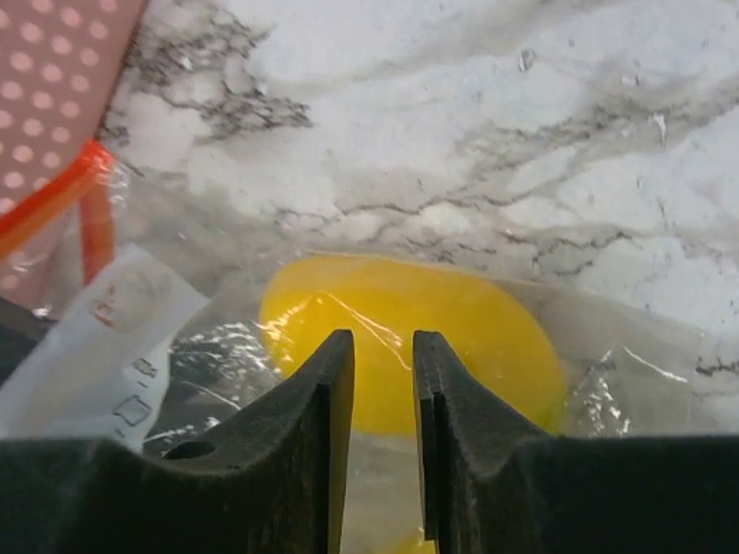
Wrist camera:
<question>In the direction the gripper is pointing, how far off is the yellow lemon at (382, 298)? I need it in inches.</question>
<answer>1.2 inches</answer>
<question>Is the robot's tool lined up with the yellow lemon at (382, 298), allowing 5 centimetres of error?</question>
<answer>yes</answer>
